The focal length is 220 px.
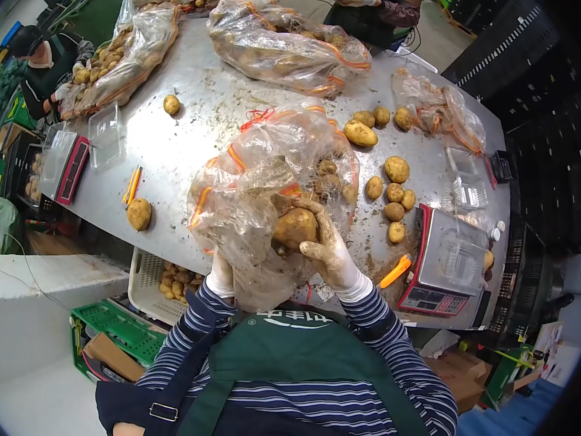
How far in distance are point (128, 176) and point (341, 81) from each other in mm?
837

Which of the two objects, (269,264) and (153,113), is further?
(153,113)

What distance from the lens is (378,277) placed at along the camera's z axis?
0.626 metres

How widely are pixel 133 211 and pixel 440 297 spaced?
995mm

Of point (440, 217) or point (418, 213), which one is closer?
point (440, 217)

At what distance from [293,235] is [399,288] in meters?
0.537

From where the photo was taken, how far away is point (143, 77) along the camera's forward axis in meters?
0.629

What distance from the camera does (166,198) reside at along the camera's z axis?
2.064ft

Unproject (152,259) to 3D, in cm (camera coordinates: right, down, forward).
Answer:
(-71.0, 22.1, 98.5)

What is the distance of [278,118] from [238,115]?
22.1 cm

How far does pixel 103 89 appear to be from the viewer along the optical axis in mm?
524

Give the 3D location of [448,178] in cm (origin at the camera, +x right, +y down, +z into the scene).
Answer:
(61.2, -14.7, 68.9)

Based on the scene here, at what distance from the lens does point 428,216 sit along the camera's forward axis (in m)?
0.576

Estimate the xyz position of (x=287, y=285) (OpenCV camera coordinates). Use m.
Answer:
(-0.003, 0.111, 0.356)

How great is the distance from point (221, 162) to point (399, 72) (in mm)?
776

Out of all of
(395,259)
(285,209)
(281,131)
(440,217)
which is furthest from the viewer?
(395,259)

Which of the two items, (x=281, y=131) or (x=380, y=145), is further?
(x=380, y=145)

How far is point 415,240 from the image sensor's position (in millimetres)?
656

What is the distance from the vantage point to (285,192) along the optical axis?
0.273 metres

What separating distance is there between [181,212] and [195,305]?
0.389 m

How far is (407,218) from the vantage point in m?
0.656

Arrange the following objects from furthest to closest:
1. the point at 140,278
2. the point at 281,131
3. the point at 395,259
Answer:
1. the point at 140,278
2. the point at 395,259
3. the point at 281,131

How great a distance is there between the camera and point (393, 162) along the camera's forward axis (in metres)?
0.619
